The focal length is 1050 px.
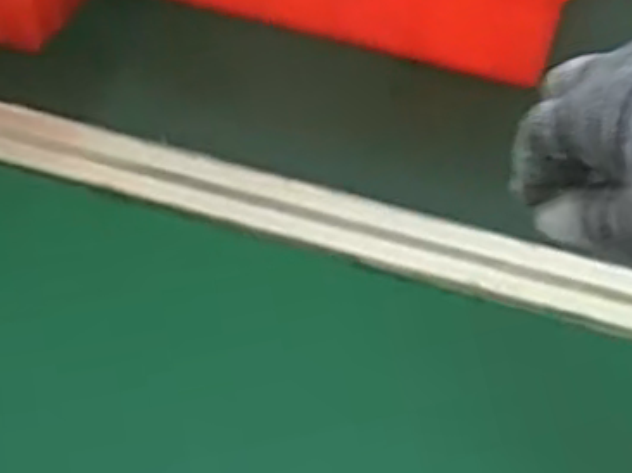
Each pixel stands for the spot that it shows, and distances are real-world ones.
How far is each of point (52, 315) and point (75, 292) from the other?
0.017 m

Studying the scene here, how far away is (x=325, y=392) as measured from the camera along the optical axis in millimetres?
564

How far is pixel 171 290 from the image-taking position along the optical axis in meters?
0.570

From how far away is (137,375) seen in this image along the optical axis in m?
0.549

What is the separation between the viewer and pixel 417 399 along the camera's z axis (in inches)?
22.08

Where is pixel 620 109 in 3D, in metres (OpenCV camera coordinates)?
(0.092, -0.038, 0.311)

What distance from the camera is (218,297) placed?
0.573m

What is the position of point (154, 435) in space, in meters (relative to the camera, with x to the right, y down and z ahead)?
(-0.081, 0.100, 0.544)

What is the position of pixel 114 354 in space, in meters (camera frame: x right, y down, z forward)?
(-0.102, 0.060, 0.549)

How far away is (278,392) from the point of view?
56.2cm

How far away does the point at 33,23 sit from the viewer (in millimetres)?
661

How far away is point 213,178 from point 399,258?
0.390ft

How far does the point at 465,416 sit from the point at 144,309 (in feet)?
0.586

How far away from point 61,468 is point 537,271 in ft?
0.873

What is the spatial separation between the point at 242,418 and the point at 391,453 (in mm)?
80

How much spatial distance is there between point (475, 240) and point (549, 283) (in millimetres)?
48

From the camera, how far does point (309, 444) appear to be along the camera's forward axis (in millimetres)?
558

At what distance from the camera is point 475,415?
1.825ft
